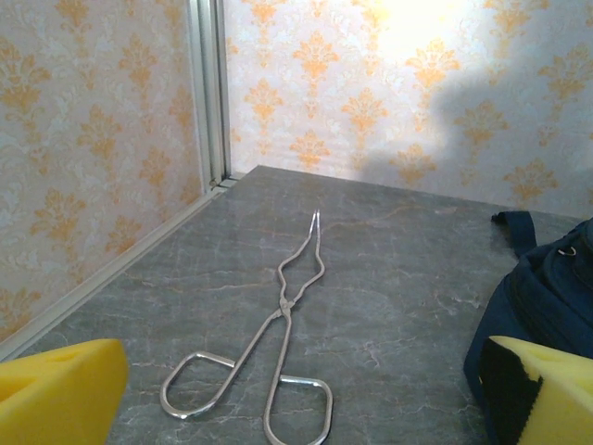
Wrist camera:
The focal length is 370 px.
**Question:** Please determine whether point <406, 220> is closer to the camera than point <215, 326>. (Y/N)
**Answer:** N

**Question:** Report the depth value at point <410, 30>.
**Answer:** It's roughly 41.8 centimeters from the lens.

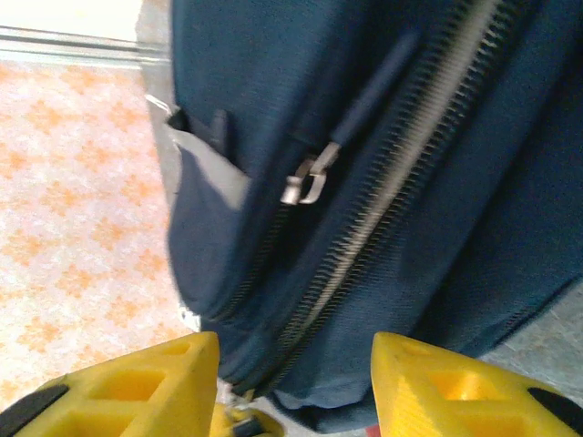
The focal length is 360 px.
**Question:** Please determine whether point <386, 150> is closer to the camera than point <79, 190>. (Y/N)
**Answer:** Y

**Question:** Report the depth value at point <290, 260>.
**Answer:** It's roughly 10.2 centimeters from the lens.

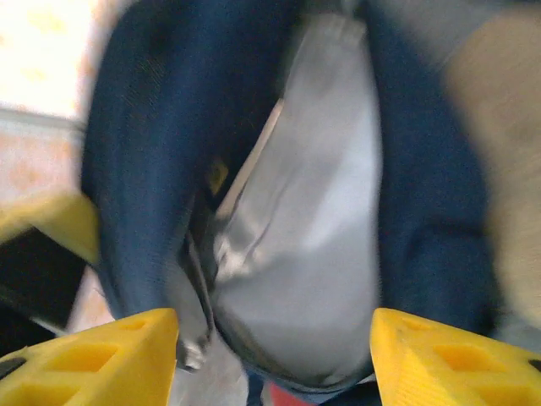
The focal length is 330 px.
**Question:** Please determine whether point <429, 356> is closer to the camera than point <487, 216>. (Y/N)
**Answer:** Y

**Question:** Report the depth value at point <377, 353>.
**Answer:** It's roughly 8.9 centimeters from the lens.

